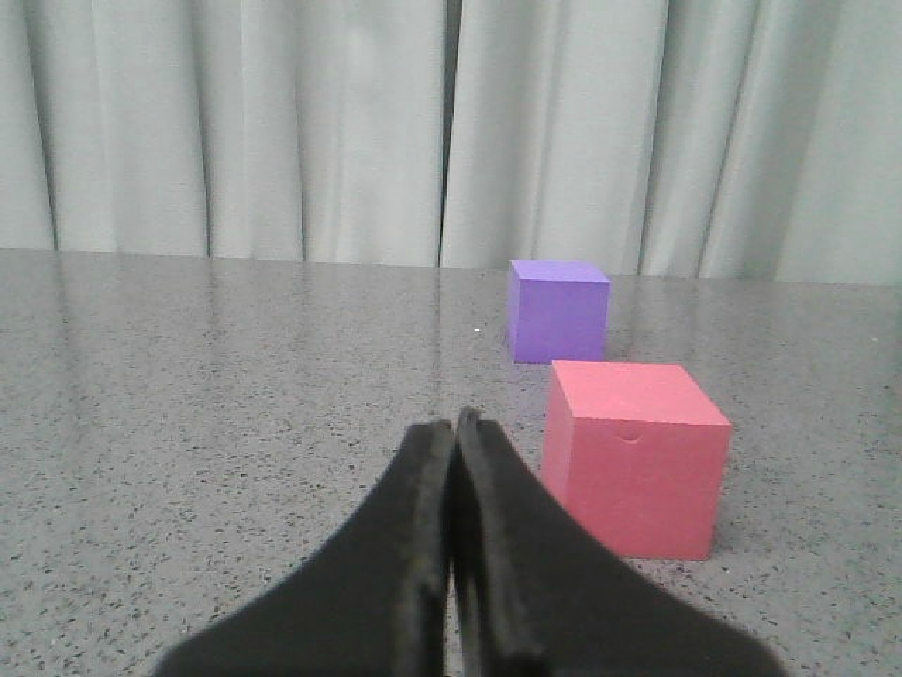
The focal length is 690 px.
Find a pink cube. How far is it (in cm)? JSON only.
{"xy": [637, 440], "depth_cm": 26.1}
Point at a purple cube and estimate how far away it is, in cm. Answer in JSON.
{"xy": [555, 296], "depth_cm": 46.1}
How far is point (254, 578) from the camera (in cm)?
25.5
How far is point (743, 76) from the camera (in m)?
0.682
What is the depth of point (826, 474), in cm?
34.8
